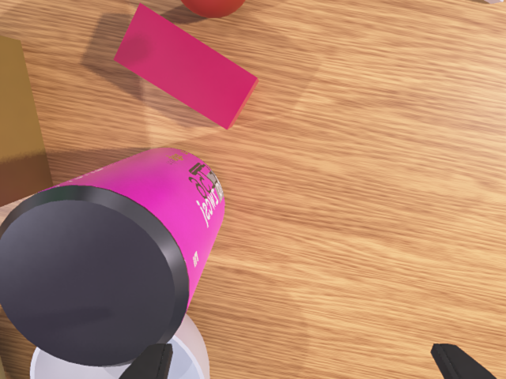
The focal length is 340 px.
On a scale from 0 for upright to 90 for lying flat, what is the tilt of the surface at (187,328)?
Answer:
8°
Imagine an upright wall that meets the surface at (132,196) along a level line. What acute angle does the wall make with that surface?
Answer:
2°
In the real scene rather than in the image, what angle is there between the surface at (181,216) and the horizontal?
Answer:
90°
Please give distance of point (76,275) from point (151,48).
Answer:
12.0 cm
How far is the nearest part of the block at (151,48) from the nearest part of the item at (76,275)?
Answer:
2.7 cm
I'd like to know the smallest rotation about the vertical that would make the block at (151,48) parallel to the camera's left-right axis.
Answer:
31°
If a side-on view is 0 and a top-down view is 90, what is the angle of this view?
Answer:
75°
